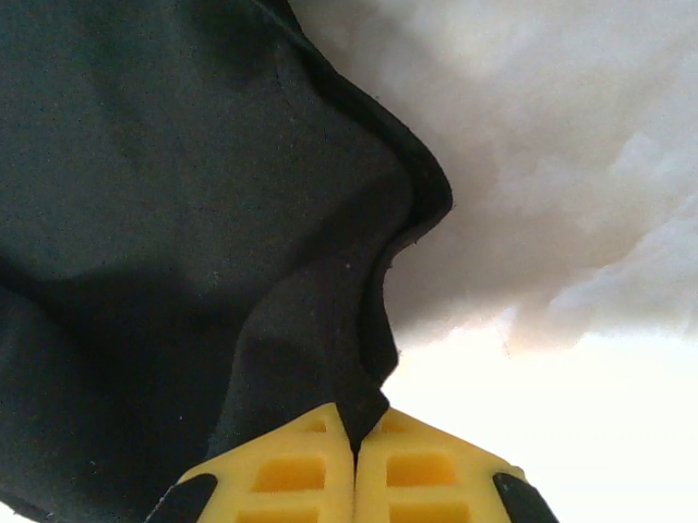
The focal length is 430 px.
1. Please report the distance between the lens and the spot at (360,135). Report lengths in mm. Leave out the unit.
122
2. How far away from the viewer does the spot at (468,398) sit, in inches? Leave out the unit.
4.9
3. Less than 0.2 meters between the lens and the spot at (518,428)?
Yes
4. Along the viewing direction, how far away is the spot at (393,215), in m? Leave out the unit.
0.119
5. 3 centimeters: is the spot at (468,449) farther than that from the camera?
Yes
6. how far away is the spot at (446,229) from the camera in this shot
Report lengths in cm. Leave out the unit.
12.0
